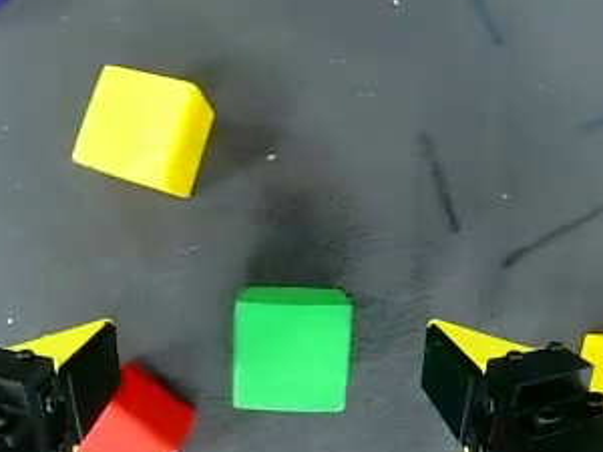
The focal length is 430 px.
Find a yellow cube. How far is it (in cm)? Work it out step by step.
Pixel: (145, 123)
Edge pixels: (129, 181), (161, 77)
Size in pixels = sqrt((161 - 129)^2 + (181 - 77)^2) = 109 px
Actual size ≈ 3.0 cm
Depth = focal length * actual size / size in pixels = 430 * 3.0 / 109 = 11.8 cm
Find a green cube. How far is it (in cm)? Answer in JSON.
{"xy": [294, 332], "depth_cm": 10.1}
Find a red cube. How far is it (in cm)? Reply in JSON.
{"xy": [141, 428], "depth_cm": 9.9}
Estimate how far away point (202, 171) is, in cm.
13.9
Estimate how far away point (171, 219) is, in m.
0.137
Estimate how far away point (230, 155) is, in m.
0.139
